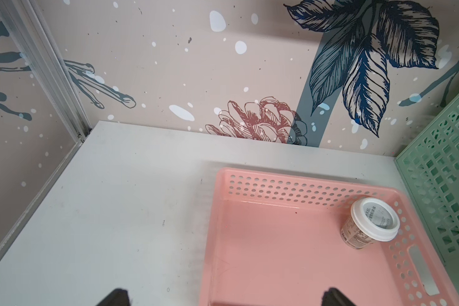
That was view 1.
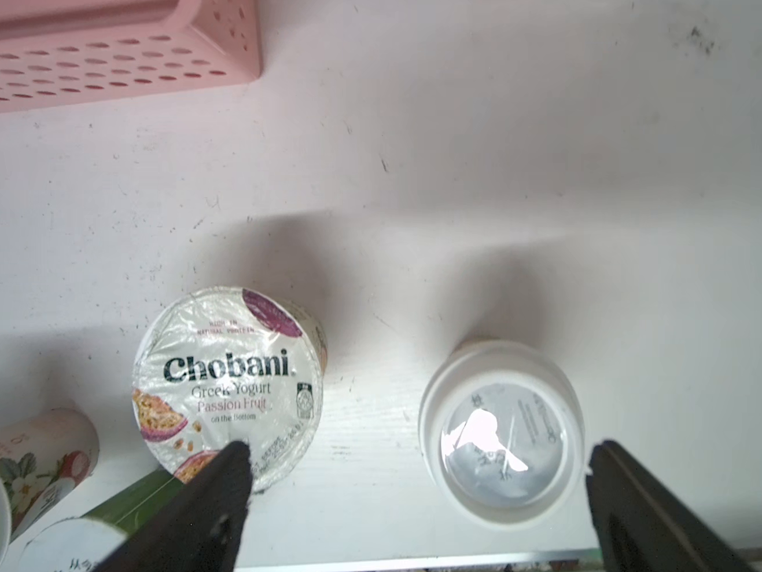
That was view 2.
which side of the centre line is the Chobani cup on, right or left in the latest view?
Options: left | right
left
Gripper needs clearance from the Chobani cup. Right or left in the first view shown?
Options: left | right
left
